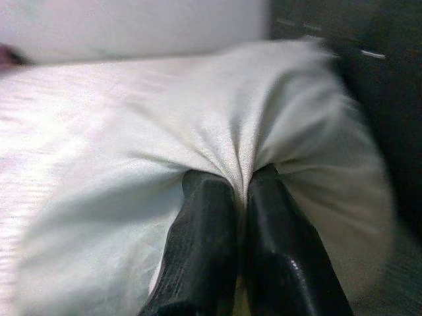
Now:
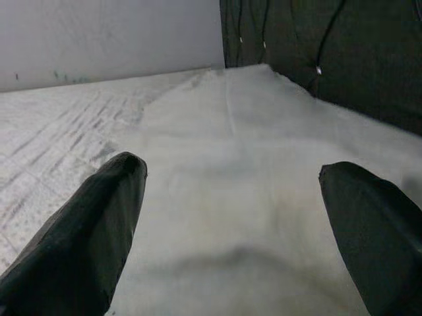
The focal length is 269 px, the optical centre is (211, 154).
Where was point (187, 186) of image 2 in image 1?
hidden
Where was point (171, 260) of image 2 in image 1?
hidden
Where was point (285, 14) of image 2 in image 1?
out of view
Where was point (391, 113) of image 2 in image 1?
out of view
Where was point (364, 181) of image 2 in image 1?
on the gripper
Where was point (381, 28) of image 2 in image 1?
out of view
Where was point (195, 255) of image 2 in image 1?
hidden
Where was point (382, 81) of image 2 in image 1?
out of view
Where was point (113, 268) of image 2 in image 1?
on the gripper
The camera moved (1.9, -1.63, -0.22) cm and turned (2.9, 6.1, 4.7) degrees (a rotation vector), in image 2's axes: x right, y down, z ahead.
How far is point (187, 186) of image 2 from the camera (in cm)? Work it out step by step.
Same point in image 1: hidden, so can't triangulate
Depth by eye ≈ 20.6 cm
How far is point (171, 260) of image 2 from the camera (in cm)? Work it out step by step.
Same point in image 1: hidden, so can't triangulate
Depth by eye ≈ 15.8 cm
